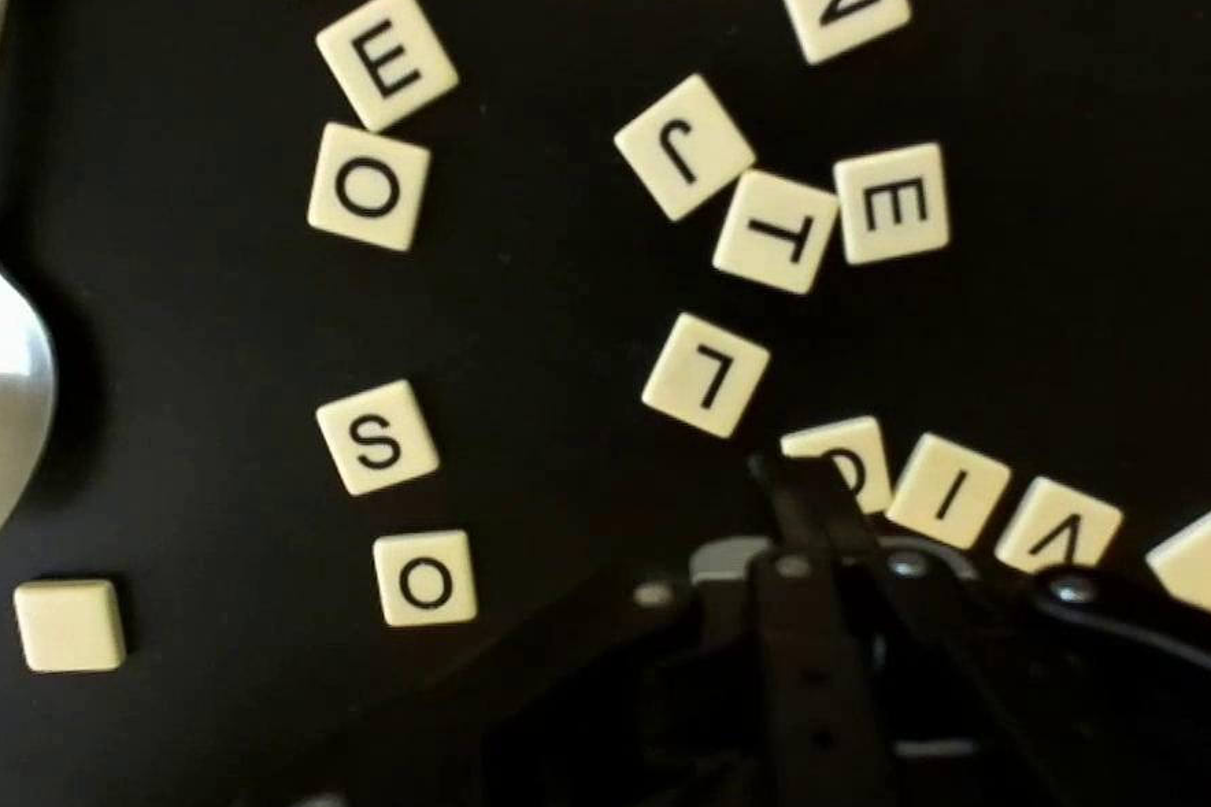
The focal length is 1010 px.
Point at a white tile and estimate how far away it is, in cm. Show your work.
Pixel: (681, 141)
Edges: (641, 179), (729, 115)
Size in the image = √((729 − 641)² + (179 − 115)²) = 109 px
Physical size ≈ 1.9 cm
Depth = focal length × physical size ÷ size in the image = 1010 × 1.9 ÷ 109 = 17.6 cm
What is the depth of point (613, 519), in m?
0.201
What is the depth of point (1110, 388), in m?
0.193
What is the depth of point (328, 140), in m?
0.179
